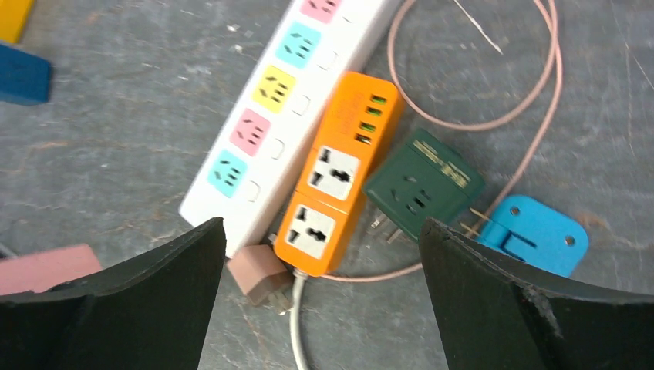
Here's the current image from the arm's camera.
the green adapter depth:
8.1 inches
orange socket block position in the image:
[338, 173]
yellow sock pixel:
not in frame
the spot at [211, 352] distance from viewpoint:
12.7 inches
viewer distance to the small brown plug:
10.4 inches
blue adapter (x, y):
[534, 235]
the spot at [325, 298] distance from viewpoint:
11.2 inches
